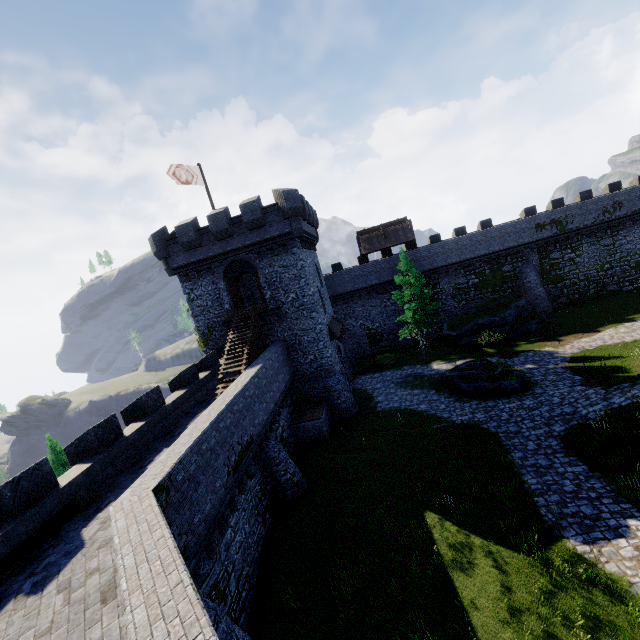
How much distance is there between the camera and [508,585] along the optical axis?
10266mm

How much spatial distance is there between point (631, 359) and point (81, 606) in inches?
1116

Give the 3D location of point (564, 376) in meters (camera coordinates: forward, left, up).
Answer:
(20.53, -15.69, -3.63)

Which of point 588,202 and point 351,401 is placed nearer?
point 351,401

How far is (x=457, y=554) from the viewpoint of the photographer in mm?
11656

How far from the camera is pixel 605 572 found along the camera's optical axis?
30.7 ft

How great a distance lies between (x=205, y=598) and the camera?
9.56 meters

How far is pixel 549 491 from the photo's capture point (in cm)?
1273

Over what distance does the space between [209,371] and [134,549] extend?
14.7m

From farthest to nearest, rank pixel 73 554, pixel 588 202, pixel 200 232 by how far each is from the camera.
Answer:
pixel 588 202 → pixel 200 232 → pixel 73 554

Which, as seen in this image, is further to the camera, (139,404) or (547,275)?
(547,275)

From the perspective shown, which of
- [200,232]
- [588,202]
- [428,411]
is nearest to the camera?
[428,411]

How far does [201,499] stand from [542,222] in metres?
39.2

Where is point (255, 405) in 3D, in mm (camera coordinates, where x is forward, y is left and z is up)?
(16250, 3275, -4342)

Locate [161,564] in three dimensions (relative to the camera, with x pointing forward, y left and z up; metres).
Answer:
(5.89, 2.92, -4.50)

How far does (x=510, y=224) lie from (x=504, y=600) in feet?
111

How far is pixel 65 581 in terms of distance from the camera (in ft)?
25.0

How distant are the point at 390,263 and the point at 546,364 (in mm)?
18166

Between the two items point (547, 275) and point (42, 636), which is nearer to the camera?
point (42, 636)

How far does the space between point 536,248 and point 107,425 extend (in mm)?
40362

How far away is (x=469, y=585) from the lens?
10.7 metres

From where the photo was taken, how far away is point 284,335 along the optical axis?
24672mm

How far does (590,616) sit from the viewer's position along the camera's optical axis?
354 inches
